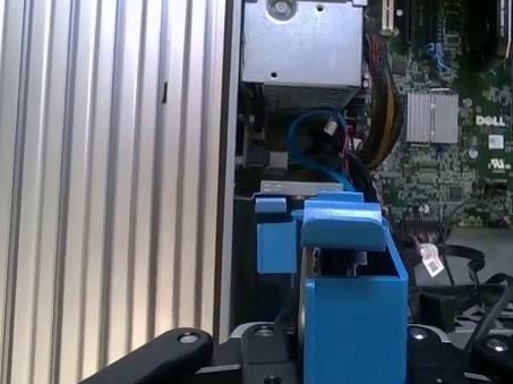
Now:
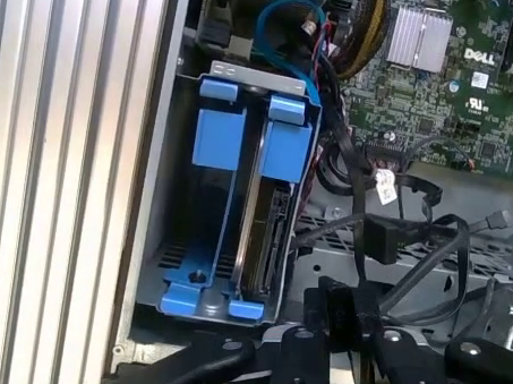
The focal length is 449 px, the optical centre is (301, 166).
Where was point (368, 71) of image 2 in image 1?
[392, 154]
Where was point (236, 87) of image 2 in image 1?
[284, 200]
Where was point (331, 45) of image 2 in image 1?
[355, 141]
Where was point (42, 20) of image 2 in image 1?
[100, 164]
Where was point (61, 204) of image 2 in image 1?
[133, 325]
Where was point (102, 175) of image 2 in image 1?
[166, 291]
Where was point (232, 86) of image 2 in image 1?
[281, 199]
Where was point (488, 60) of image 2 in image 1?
[499, 122]
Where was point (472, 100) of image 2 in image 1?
[493, 160]
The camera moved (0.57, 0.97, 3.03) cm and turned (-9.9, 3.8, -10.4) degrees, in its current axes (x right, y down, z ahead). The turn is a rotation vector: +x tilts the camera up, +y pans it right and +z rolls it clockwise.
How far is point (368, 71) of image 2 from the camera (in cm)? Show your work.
Same point in image 1: (392, 154)
Lens distortion: small
Without the rotation = (392, 154) rotated by (9.9, -3.8, 10.4) degrees = (370, 90)
Shift in y = 90 − 71 = 19 px
Pixels from centre = 90 − 166 = -76 px
Depth = (focal length × move down − pixels from centre × move ahead) / shift = (449 × 0.97 − (-76) × 3.03) / 19 = (435.53 − (-230.28)) / 19 = 665.81 / 19 = 35.0 cm
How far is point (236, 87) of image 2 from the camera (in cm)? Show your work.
Same point in image 1: (284, 200)
Lens distortion: small
Without the rotation = (284, 200) rotated by (9.9, -3.8, 10.4) degrees = (255, 116)
Shift in y = 116 − 87 = 29 px
Pixels from centre = 116 − 166 = -50 px
Depth = (focal length × move down − pixels from centre × move ahead) / shift = (449 × 0.97 − (-50) × 3.03) / 29 = (435.53 − (-151.5)) / 29 = 587.03 / 29 = 20.2 cm
